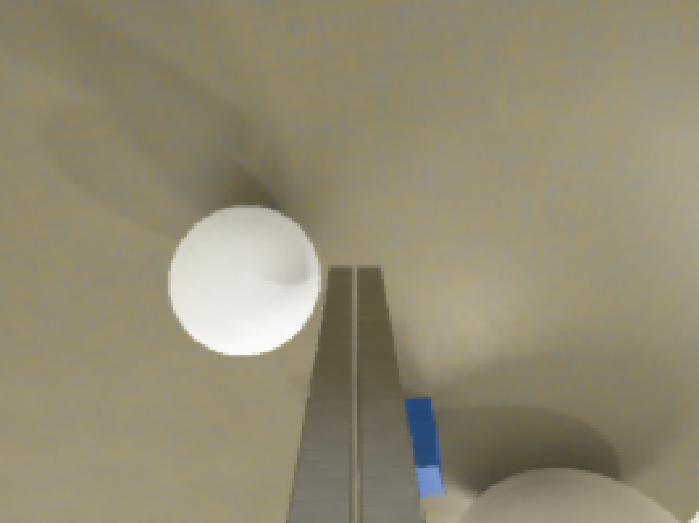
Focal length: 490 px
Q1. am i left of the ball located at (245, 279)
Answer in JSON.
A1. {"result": false}

